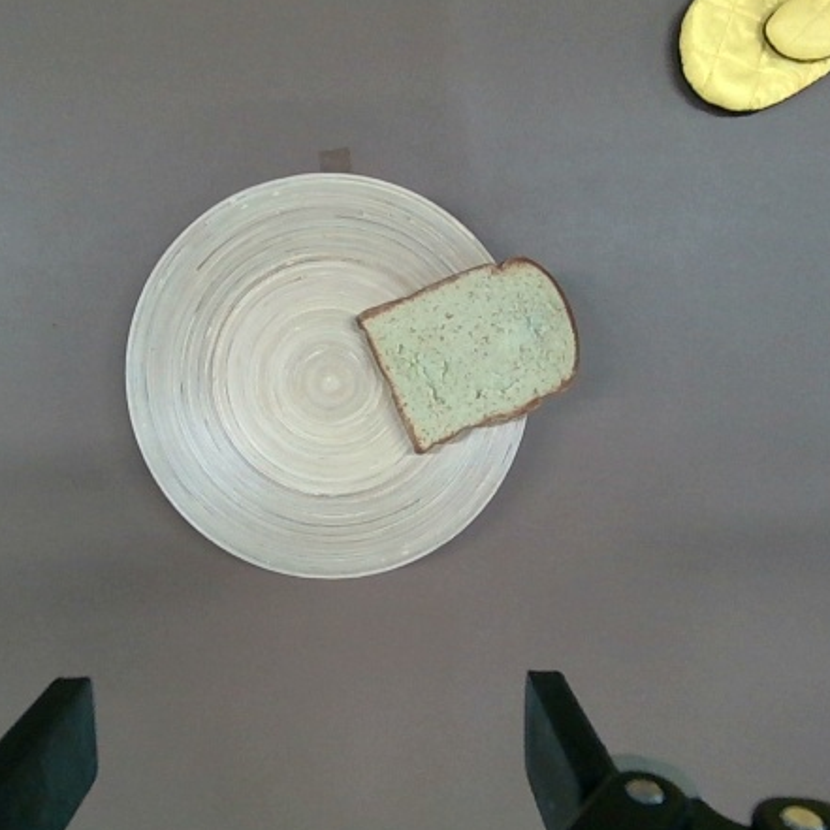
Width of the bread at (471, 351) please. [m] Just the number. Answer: 0.141
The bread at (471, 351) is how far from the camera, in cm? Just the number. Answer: 52.5
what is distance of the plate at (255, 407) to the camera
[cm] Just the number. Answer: 56.8
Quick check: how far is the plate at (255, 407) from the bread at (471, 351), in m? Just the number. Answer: 0.172
